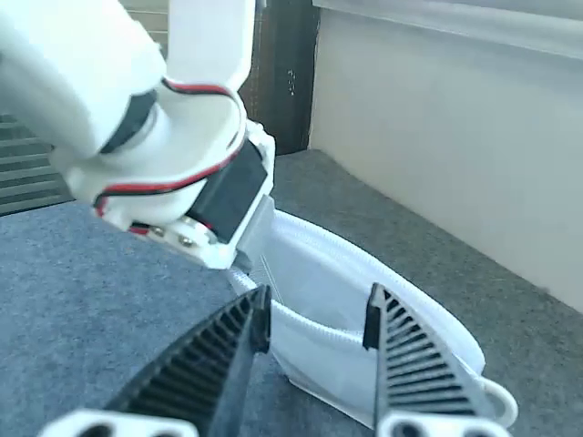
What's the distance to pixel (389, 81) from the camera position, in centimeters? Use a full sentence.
From the viewpoint of this photo, pixel (389, 81) is 59.8 centimeters away.

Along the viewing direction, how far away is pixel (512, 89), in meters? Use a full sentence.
Pixel (512, 89) is at a depth of 0.457 meters.

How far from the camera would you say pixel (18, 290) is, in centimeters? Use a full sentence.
Pixel (18, 290) has a depth from the camera of 41.7 centimeters.

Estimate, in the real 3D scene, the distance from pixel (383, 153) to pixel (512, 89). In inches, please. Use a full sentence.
The direct distance between pixel (383, 153) and pixel (512, 89) works out to 8.3 inches.

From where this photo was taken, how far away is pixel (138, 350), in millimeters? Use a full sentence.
Seen from the camera, pixel (138, 350) lies at a depth of 363 millimeters.

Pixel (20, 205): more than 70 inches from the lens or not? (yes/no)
No

